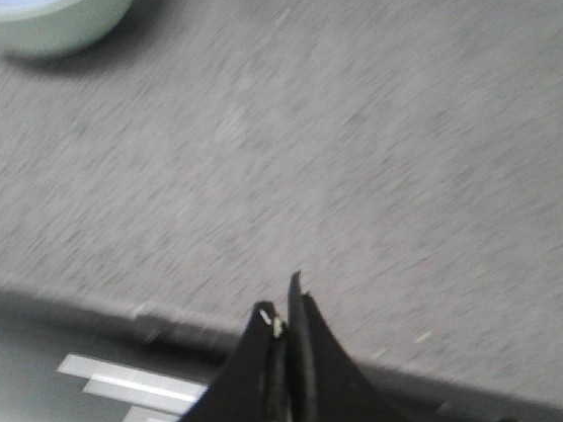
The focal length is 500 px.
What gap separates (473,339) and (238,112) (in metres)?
0.191

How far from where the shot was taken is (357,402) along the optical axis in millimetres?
73

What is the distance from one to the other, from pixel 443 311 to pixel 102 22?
0.910ft

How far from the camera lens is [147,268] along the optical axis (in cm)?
26.7

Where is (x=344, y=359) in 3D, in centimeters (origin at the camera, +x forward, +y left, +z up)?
(8.6, -1.1, -2.5)

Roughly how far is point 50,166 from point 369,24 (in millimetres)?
238

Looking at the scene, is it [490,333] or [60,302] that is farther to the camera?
[60,302]

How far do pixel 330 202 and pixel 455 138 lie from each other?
9.1 cm

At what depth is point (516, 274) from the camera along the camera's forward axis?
262mm

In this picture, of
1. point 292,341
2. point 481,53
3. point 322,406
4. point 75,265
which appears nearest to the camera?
point 322,406

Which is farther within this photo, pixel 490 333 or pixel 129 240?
pixel 129 240

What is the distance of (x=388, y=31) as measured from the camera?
0.358 m

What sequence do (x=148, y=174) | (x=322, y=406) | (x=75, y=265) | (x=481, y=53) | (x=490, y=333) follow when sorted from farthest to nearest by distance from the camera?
1. (x=481, y=53)
2. (x=148, y=174)
3. (x=75, y=265)
4. (x=490, y=333)
5. (x=322, y=406)

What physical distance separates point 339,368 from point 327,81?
0.908 ft

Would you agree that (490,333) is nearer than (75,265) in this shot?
Yes

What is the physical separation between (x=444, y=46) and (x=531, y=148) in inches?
3.84

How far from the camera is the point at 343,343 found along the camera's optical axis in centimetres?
24.5

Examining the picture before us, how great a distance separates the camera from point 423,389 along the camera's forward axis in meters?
0.253

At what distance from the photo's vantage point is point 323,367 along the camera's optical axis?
83 millimetres

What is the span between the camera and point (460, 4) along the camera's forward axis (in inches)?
14.63

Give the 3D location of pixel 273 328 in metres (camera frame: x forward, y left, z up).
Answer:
(0.097, 0.001, -0.023)

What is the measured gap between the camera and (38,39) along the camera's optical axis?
1.034 feet

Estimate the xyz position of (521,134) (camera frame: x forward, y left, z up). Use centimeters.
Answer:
(31.0, -14.8, 4.7)
